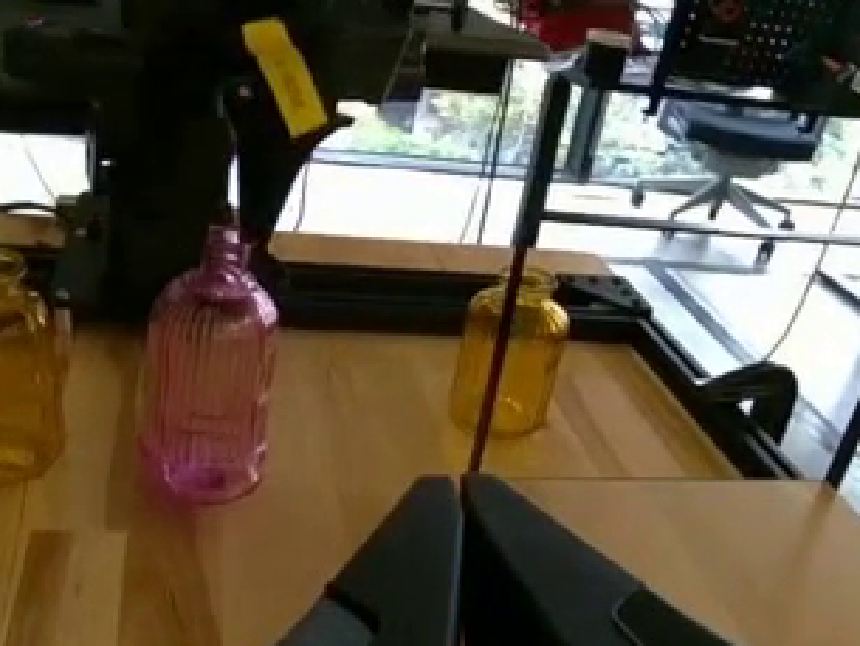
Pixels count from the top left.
Quick check: is the ribbed pink vase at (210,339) more than 0.03 m wide? -> Yep.
For horizontal centring in the photo, must the ribbed pink vase travel left or right? -> Right.
